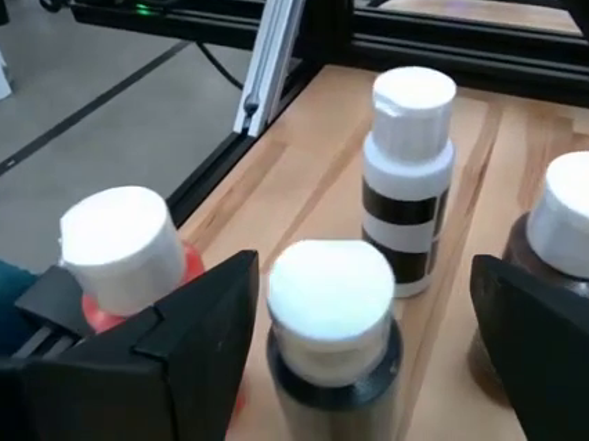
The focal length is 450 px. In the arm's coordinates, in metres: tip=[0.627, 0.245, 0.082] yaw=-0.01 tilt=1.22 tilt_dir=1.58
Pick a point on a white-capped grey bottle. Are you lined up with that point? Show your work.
White-capped grey bottle: pixel (331, 317)
Spot straight below the gripper: (369, 271)
Error right in the image: about -0.009 m
Error up in the image: about -0.020 m
Image right, in the arm's axes = (cos(yaw), sin(yaw)) = (cos(-0.01), sin(-0.01)) = (1.000, -0.010)
Image up, in the arm's axes = (-sin(yaw), cos(yaw)) = (0.010, 1.000)
Move = error right * image right + error up * image up = -0.009 * (1.000, -0.010) + (-0.020) * (0.010, 1.000) = (-0.009, -0.020) m
New position = tip + move = (0.627, 0.245) + (-0.009, -0.020) = (0.618, 0.225) m
Distance to move = sqrt((-0.009)^2 + (-0.020)^2) = 0.022 m
Lined up (within 0.02 m)? 0.022 >= 0.02, so no
